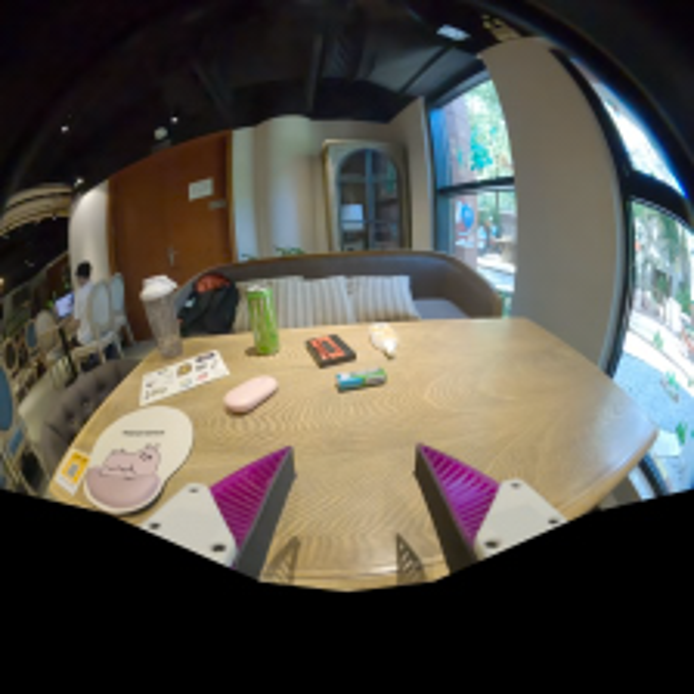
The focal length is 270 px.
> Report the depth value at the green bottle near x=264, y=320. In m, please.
0.557
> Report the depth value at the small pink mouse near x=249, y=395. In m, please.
0.421
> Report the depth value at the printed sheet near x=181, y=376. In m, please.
0.516
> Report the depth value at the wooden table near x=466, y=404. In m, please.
0.394
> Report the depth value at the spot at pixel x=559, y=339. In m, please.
0.580
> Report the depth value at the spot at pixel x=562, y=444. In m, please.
0.272
